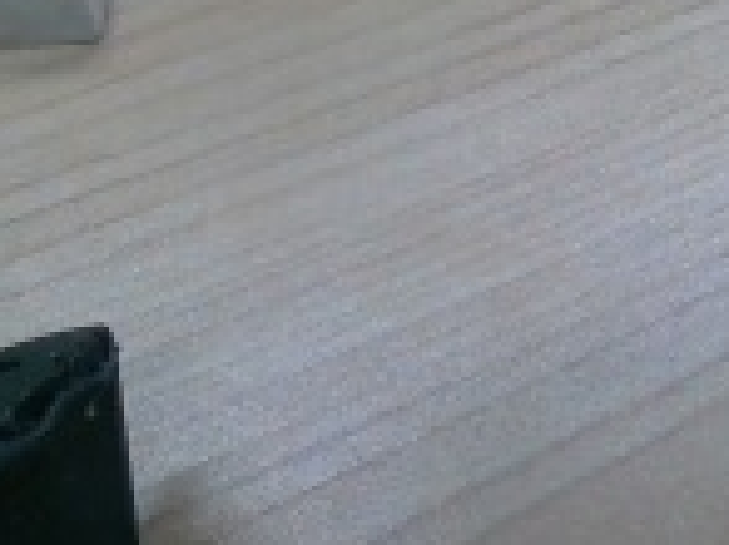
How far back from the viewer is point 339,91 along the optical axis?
129mm

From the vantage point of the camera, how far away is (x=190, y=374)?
4.39 inches

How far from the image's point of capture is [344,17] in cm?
13.5

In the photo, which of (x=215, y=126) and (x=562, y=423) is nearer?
(x=562, y=423)

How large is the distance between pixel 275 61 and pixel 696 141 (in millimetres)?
51

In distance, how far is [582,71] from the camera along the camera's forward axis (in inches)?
5.02

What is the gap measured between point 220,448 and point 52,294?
0.026 m

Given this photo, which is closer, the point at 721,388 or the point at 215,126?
the point at 721,388

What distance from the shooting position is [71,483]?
80mm

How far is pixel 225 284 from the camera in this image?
0.382 feet

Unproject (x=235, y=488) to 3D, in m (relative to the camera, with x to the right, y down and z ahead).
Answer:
(-0.012, 0.021, 0.105)

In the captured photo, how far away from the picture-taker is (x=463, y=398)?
0.108 meters

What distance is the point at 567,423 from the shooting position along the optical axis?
10.5cm

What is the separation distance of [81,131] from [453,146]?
0.141ft

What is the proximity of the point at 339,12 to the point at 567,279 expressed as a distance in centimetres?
4.6

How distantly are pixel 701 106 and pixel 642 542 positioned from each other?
0.175 ft

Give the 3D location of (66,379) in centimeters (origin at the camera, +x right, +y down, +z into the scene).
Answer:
(-2.2, 0.8, 8.2)

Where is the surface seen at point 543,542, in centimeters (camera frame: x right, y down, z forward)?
(1.7, 2.5, 9.9)

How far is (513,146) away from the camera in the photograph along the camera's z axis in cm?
12.3

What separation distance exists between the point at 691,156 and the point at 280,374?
52mm
